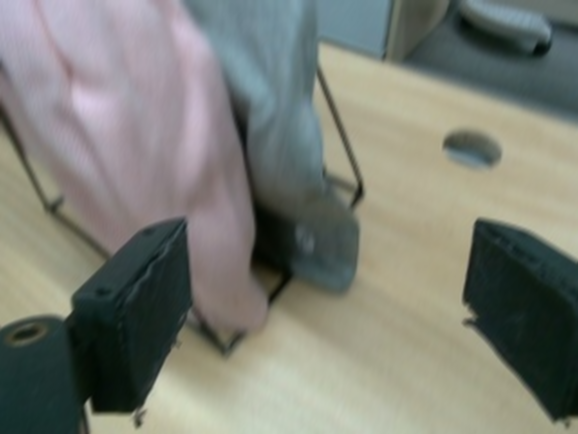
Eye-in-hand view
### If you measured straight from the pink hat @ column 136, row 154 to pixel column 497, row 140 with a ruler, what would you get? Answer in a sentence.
Between the pink hat @ column 136, row 154 and pixel column 497, row 140, the distance is 31.5 cm.

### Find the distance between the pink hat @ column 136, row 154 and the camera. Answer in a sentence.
Relative to the camera, the pink hat @ column 136, row 154 sits at a depth of 15.3 cm.

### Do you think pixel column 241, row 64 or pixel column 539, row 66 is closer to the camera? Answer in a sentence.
Between pixel column 539, row 66 and pixel column 241, row 64, the nearer to the camera turns out to be pixel column 241, row 64.

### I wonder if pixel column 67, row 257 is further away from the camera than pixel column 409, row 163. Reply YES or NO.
NO.

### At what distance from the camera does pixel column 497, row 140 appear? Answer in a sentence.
The distance from the camera to pixel column 497, row 140 is 34.6 cm.

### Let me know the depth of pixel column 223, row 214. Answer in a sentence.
The depth at pixel column 223, row 214 is 18.1 cm.

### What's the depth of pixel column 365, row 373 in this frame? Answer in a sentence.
The depth at pixel column 365, row 373 is 22.0 cm.

